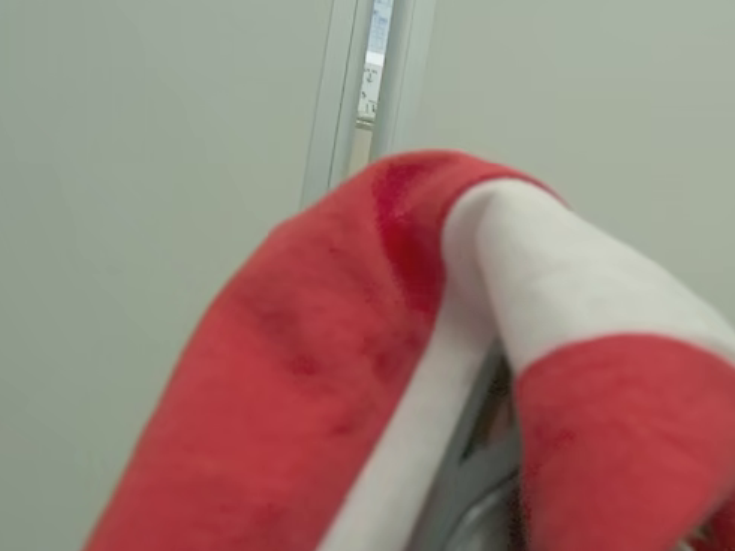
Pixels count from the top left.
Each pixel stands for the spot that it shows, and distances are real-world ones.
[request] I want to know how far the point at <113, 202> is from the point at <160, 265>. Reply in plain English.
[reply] About 54 mm apart.
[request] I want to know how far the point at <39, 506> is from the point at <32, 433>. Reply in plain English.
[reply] About 51 mm apart.
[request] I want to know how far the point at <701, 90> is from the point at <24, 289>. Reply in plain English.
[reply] About 573 mm apart.
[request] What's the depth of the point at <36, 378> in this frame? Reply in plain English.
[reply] I'd say 565 mm.
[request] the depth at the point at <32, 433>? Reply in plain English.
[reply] The point at <32, 433> sits about 563 mm away.
